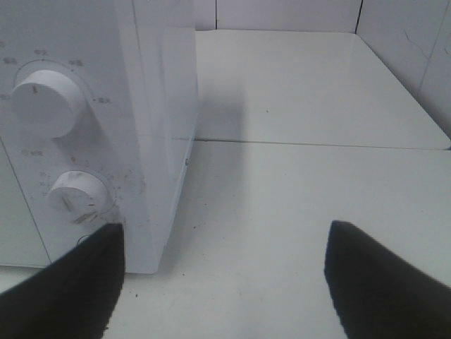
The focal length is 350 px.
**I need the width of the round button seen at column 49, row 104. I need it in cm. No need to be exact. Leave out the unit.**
4

